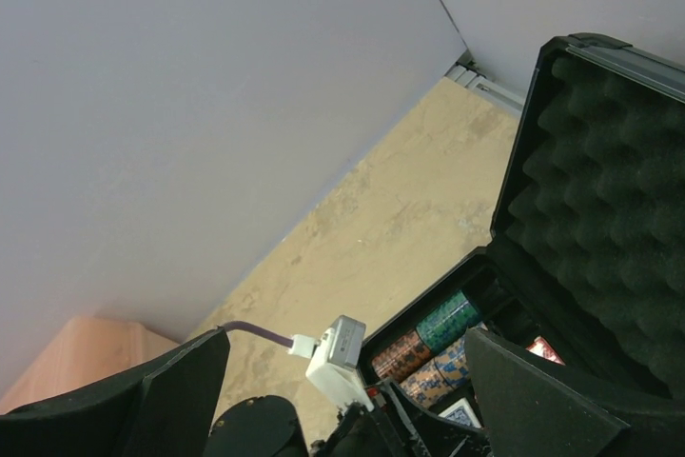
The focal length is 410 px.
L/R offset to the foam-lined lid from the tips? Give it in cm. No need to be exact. 21 cm right
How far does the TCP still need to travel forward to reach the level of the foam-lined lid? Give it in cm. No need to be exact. 16 cm
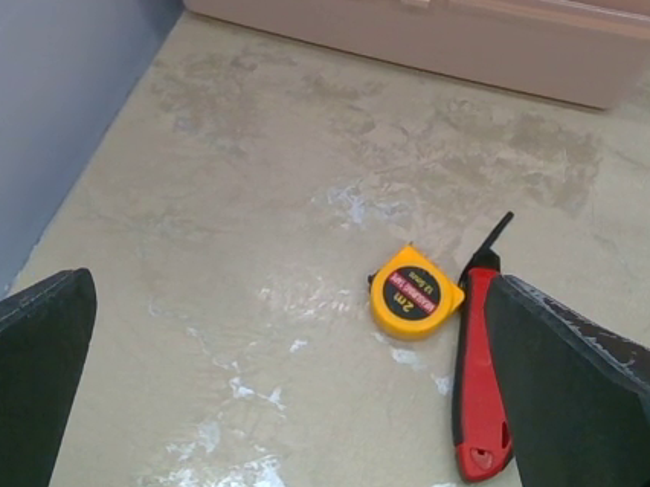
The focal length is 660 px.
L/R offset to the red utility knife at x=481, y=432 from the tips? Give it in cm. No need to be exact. 11 cm right
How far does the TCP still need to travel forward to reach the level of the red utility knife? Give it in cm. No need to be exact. 7 cm
